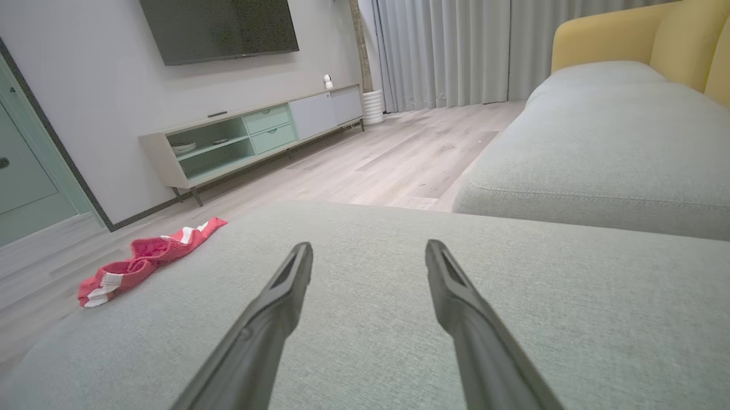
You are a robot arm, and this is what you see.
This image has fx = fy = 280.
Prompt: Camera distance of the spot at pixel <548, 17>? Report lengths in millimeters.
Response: Its depth is about 2709 millimeters.

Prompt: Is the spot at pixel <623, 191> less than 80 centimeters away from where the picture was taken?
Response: yes

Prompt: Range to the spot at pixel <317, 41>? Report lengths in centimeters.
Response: It's 290.2 centimeters away.

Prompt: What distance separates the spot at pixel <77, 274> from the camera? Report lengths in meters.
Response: I'd estimate 1.306 meters.

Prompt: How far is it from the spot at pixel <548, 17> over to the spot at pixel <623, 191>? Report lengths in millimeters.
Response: That's roughly 3393 millimeters.

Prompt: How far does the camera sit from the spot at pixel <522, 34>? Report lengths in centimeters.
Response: It's 289.2 centimeters away.

